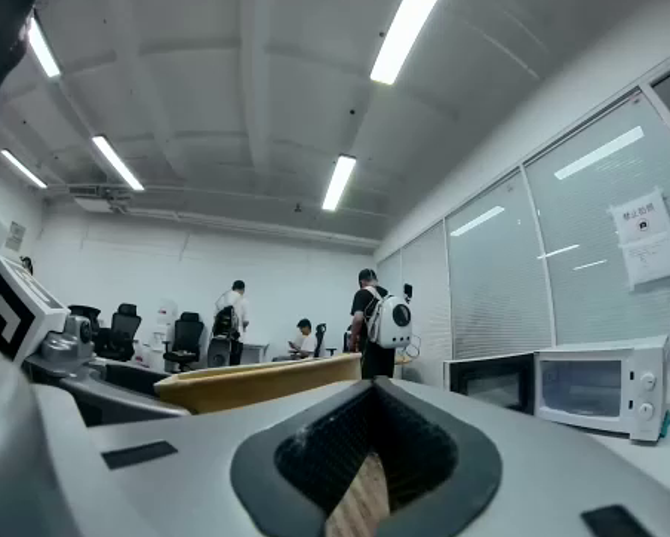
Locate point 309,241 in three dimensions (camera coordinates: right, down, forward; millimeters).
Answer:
(-501, -522, 4300)

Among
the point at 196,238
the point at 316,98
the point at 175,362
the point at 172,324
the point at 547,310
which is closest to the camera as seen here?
the point at 547,310

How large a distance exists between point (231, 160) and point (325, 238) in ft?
6.97

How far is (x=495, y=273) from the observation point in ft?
5.05

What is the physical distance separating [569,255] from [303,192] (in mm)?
4195

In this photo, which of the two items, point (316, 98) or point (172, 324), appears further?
point (172, 324)

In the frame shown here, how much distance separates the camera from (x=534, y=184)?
120.1cm

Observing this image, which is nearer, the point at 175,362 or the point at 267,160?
the point at 175,362

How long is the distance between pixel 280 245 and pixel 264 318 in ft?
4.38

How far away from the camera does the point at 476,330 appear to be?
5.483 ft

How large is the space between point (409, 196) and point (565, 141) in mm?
2345

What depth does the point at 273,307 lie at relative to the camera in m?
3.85

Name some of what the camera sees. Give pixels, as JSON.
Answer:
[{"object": "microwave", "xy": [596, 392]}]

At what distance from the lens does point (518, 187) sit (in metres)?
1.35

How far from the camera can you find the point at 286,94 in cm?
237.3

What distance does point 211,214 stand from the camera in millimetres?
3980

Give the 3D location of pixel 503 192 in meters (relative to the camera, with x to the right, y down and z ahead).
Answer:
(1.399, -0.661, 1.509)

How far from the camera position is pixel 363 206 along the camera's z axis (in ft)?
14.16
